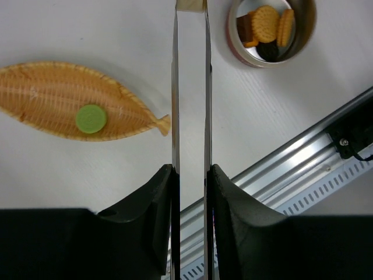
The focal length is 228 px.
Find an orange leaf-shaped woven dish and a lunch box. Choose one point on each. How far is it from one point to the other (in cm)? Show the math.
Orange leaf-shaped woven dish: at (41, 99), depth ≈ 34.1 cm
Lunch box: at (304, 32), depth ≈ 31.7 cm
Gap in the image plane ≈ 39.7 cm
Depth gap = 34.1 − 31.7 = 2.4 cm
Distance = √(gap in the image plane² + depth gap²) = √(39.7² + 2.4²) = 39.8 cm
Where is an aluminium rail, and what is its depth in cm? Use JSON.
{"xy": [303, 151], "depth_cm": 40.0}
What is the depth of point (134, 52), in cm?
34.1
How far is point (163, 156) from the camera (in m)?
0.384
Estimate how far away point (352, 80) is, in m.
0.375
